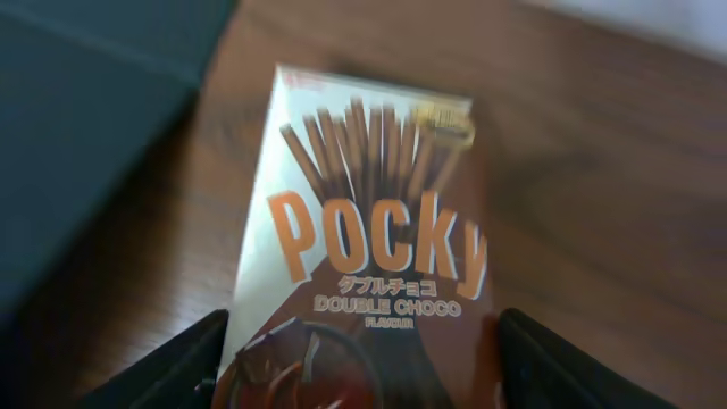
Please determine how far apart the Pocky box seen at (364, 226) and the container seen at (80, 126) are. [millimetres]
134 mm
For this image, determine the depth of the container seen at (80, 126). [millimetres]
147 mm
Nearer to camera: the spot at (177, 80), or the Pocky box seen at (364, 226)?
The Pocky box seen at (364, 226)
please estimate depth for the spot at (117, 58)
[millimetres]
166 mm
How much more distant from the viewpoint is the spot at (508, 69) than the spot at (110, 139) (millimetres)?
22 mm
